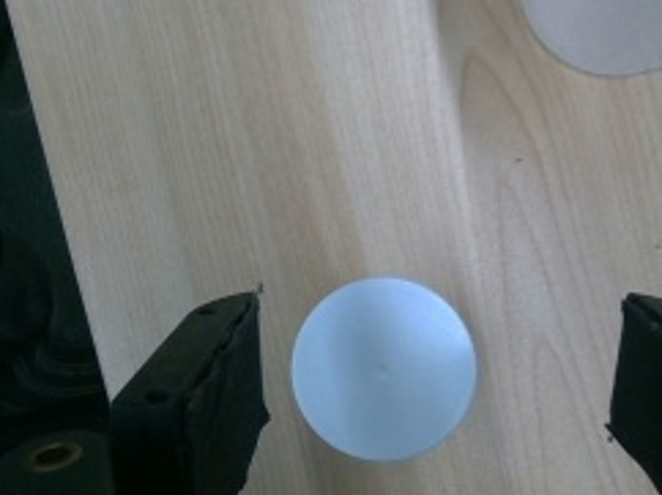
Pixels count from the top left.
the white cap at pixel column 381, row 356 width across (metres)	0.039
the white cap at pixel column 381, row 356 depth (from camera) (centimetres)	12.7
